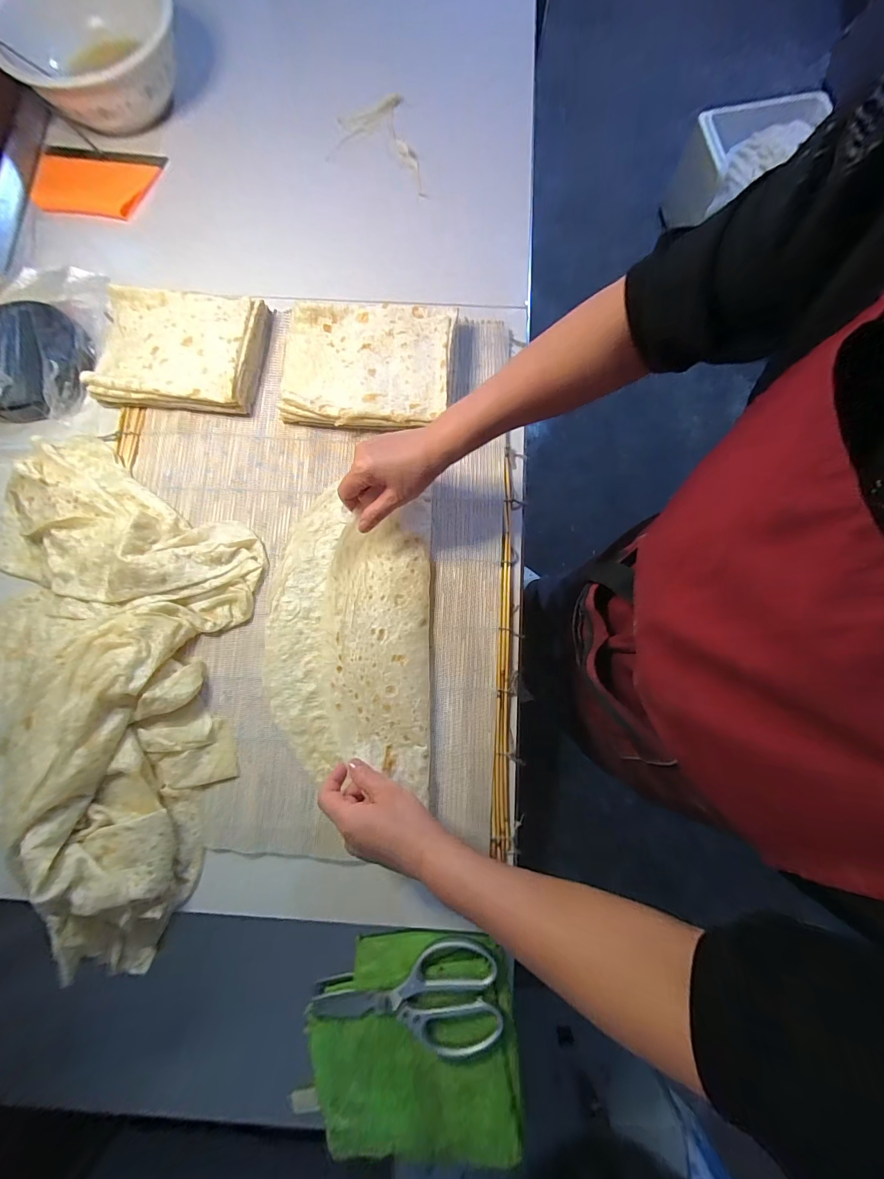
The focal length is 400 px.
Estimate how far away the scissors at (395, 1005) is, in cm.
42.0
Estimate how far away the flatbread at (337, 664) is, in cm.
48.1
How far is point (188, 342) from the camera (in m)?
0.520
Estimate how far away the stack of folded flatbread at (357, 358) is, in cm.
53.1
